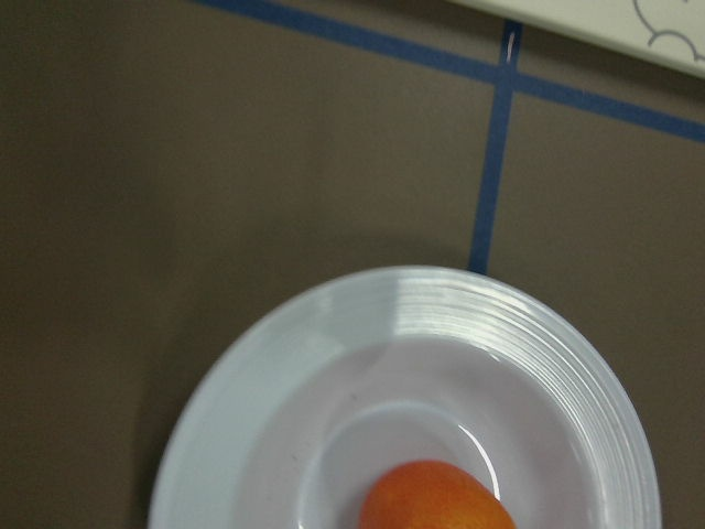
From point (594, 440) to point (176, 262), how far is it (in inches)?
7.92

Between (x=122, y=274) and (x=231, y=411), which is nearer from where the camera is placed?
(x=231, y=411)

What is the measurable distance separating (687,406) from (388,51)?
0.795 feet

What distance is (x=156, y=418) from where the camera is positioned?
0.225 metres

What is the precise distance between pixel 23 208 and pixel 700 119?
0.343 metres

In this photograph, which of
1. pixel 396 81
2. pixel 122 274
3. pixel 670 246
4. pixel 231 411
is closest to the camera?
pixel 231 411

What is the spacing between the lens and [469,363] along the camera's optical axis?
0.225 meters

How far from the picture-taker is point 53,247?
8.71 inches

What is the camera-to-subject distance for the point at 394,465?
0.764ft

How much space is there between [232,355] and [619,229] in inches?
8.15

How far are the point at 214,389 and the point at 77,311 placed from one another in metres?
0.076

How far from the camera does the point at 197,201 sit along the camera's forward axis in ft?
0.763

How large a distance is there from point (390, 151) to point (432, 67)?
0.157 feet

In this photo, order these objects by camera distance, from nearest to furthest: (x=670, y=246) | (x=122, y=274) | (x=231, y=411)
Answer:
(x=231, y=411)
(x=122, y=274)
(x=670, y=246)

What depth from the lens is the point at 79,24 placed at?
0.228 metres

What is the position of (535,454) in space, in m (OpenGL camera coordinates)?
(0.084, -0.086, -0.234)

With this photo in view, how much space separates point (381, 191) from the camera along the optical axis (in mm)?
248

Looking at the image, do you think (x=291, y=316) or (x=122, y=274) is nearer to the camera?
(x=291, y=316)

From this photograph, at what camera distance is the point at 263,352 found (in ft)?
0.658

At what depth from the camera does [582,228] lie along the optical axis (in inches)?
10.45

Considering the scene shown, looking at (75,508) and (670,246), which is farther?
(670,246)

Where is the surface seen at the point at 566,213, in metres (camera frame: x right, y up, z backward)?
(0.110, 0.028, -0.264)

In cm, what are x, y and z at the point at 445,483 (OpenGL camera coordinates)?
(3.9, -9.0, -21.5)
